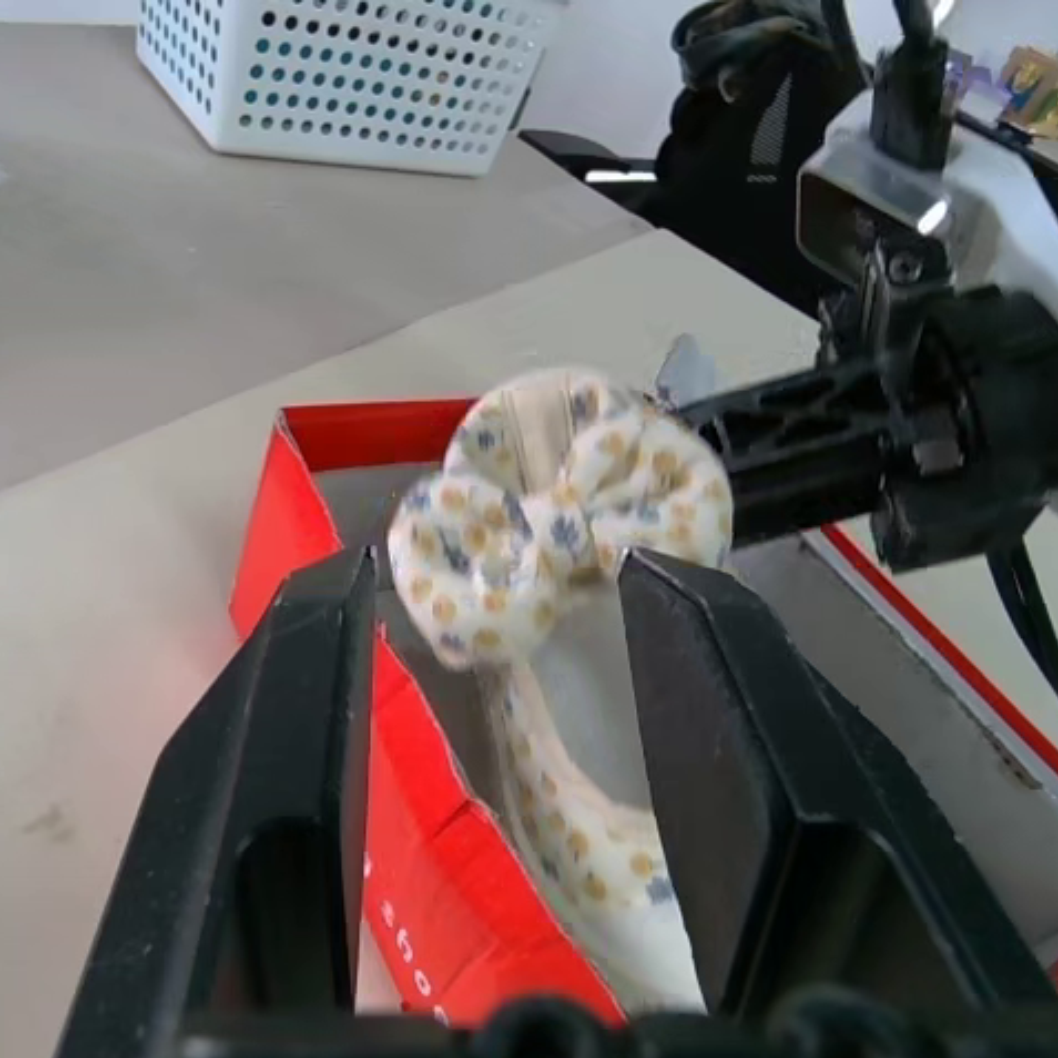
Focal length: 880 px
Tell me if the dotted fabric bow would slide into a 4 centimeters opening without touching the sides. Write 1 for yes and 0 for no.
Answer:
0
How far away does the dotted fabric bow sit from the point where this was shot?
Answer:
16.7 centimeters
